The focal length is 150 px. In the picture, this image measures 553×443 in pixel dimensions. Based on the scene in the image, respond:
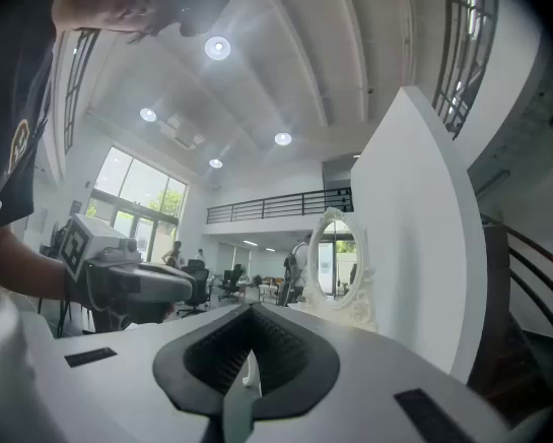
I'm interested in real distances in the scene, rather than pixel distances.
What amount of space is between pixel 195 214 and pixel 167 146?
268.2 cm

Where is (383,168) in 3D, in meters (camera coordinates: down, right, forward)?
(-0.481, 0.972, 1.240)

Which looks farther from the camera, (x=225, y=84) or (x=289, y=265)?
(x=225, y=84)

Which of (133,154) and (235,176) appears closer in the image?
(133,154)

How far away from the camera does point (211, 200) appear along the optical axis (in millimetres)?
6207

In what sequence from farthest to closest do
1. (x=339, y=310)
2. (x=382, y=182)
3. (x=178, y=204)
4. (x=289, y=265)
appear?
(x=178, y=204), (x=289, y=265), (x=382, y=182), (x=339, y=310)

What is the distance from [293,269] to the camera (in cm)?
222.5

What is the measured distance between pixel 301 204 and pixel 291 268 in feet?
9.081

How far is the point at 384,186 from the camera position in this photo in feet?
4.180

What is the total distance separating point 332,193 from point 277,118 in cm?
272.9

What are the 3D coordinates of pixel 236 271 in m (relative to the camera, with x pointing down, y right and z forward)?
(1.409, -1.090, 4.056)

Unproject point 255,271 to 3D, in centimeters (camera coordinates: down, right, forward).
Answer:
(207.4, -85.5, 608.0)

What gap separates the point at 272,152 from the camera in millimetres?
5076

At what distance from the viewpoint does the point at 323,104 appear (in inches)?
149.68

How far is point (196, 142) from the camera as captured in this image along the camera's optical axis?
4.255m

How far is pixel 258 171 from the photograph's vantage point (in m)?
5.808

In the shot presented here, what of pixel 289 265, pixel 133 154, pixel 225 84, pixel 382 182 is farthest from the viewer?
pixel 133 154

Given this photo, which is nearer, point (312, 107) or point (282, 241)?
point (312, 107)

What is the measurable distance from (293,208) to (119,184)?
5548mm

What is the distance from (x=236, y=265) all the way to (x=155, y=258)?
2906mm

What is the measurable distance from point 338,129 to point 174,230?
21.972 feet

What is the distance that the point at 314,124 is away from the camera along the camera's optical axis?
4.242 m

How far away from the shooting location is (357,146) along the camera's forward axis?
4317mm
